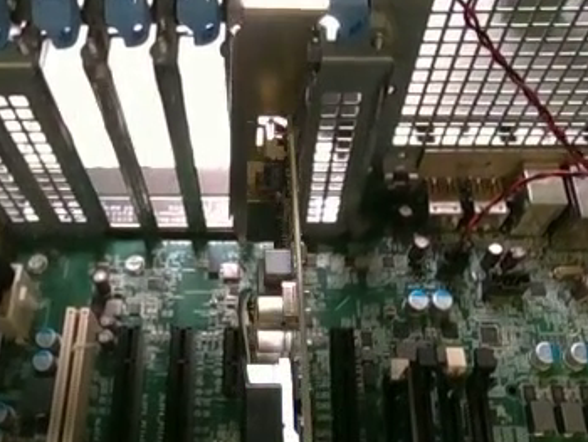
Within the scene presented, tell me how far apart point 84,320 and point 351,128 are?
0.12 meters

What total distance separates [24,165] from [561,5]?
18.1cm

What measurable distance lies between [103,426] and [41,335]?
43 millimetres

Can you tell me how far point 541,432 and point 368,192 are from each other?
0.11 metres

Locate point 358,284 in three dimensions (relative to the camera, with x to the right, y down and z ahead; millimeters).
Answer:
(26, 26, 274)

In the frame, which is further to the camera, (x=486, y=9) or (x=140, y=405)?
(x=140, y=405)

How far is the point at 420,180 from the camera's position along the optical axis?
27.8 cm

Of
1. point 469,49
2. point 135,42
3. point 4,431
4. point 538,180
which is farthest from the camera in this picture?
point 538,180

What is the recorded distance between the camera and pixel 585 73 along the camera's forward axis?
0.23 meters

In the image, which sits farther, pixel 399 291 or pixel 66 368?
pixel 399 291

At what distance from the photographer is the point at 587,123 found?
25.2 centimetres

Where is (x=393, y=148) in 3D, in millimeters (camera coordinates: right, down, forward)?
(38, -28, 262)

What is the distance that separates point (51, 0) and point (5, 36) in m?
0.02

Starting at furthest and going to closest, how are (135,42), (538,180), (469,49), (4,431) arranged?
(538,180) → (4,431) → (469,49) → (135,42)

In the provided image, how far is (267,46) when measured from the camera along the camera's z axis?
17.1 centimetres

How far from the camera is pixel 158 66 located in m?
0.19

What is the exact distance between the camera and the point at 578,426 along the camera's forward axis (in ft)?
0.80

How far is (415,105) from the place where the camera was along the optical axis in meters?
0.24

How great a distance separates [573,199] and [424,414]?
3.96 inches

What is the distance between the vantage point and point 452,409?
0.25 meters

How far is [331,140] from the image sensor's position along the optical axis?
221 mm

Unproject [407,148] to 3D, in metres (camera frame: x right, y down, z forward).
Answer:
(0.043, -0.028, 0.262)

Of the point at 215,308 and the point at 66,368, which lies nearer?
the point at 66,368
